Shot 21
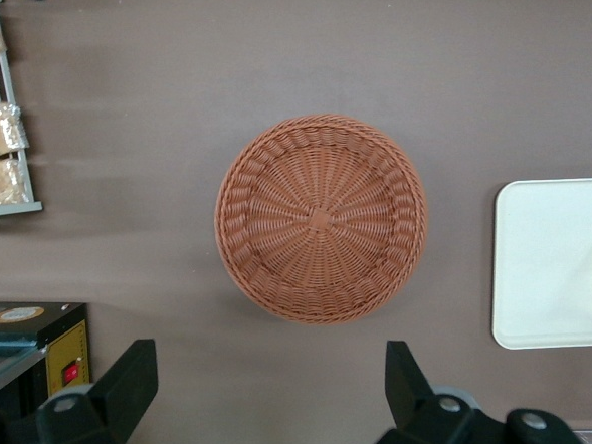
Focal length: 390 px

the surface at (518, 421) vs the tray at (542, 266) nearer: surface at (518, 421)
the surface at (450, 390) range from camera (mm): 624
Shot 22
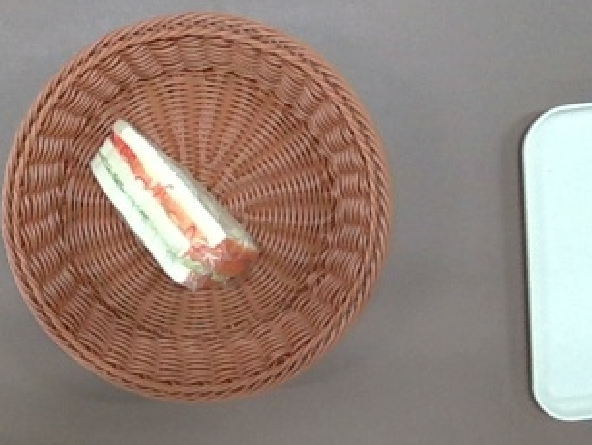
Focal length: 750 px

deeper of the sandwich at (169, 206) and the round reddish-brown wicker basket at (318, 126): round reddish-brown wicker basket
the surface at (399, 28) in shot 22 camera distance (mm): 619
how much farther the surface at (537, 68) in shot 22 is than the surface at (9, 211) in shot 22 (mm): 94
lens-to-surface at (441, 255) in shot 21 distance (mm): 597
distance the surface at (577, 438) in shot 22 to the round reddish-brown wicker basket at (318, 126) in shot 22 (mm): 357
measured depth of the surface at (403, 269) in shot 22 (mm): 644
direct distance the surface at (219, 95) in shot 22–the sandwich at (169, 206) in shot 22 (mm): 123
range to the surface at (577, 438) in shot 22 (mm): 681
